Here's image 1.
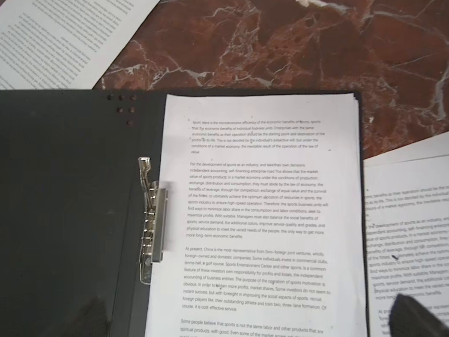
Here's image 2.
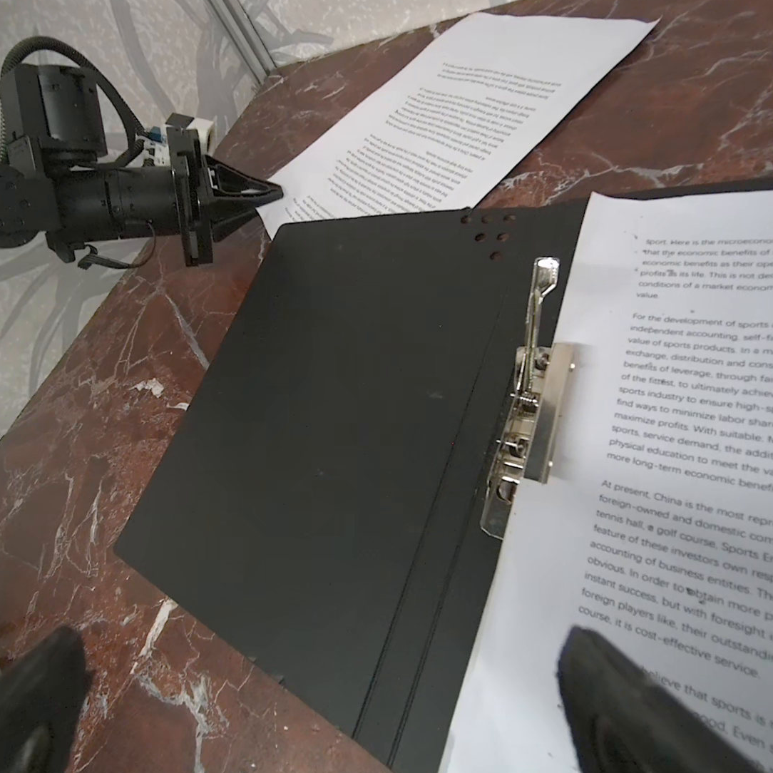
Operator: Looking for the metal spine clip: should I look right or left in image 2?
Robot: Right
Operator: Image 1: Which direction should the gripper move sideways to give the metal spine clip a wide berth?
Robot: Right
